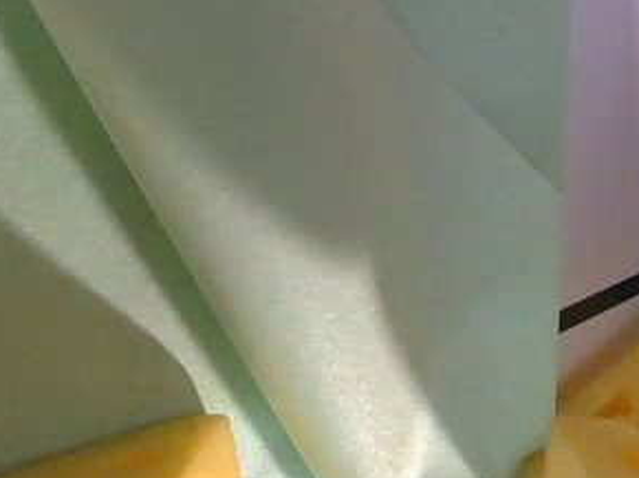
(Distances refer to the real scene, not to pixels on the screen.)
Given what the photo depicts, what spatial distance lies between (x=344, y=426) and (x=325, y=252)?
0.021m

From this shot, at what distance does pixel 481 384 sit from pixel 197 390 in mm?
41

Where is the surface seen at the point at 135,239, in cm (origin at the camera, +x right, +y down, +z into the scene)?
(-1.7, 0.0, 8.3)

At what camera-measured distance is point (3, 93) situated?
7.2 cm

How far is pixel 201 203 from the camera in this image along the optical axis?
0.275 feet

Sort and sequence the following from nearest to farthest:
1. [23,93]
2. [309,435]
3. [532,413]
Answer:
[23,93]
[309,435]
[532,413]

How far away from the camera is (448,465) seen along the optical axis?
0.376 feet

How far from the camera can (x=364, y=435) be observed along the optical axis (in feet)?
0.343

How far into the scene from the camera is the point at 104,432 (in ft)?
0.288

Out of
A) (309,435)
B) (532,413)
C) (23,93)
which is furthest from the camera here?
(532,413)

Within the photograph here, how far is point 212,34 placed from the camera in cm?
7.9

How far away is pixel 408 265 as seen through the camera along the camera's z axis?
103mm

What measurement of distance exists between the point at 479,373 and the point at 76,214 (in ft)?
0.196

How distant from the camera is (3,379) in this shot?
0.080 meters

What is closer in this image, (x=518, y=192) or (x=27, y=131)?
(x=27, y=131)

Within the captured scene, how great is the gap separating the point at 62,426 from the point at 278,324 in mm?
23

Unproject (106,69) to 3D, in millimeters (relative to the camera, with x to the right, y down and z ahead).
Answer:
(-18, -15, 75)

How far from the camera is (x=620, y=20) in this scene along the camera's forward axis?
0.118 metres

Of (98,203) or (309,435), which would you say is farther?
(309,435)

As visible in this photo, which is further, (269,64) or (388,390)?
(388,390)

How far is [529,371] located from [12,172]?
7.7cm

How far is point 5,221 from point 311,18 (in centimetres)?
3.4

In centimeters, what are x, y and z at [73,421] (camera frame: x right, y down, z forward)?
(-2.3, 1.7, 8.5)
